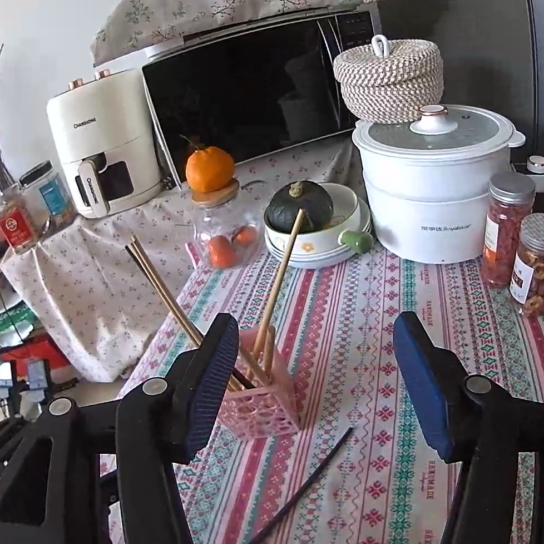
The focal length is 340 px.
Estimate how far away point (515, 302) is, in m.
0.37
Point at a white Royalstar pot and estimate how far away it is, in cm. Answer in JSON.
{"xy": [428, 171], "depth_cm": 38.1}
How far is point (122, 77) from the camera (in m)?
0.56
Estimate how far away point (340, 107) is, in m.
0.65
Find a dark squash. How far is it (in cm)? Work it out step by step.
Location: (307, 196)
Edges: (266, 208), (332, 205)
Size in pixels = √((332 − 266)² + (208 − 205)²) = 66 px
Real size ≈ 10.1 cm
Depth = focal length × real size / size in pixels = 340 × 10.1 / 66 = 52.0 cm
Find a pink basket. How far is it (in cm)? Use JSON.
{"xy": [261, 411], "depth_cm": 28.0}
